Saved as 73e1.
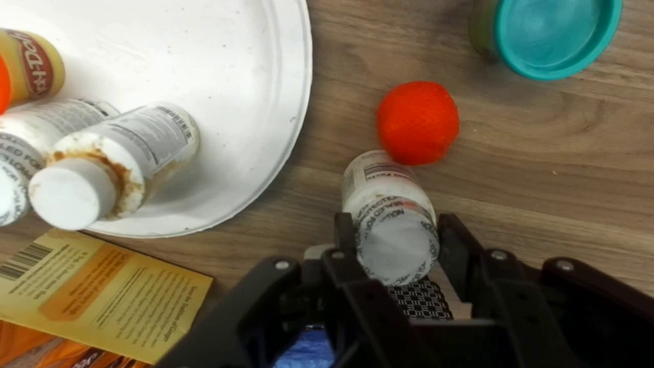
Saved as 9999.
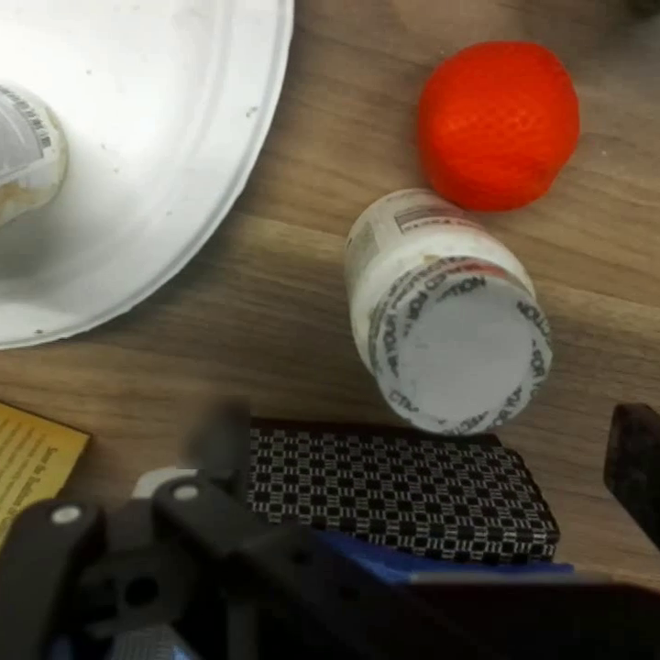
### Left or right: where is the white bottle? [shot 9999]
Right

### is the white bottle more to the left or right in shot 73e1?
Left

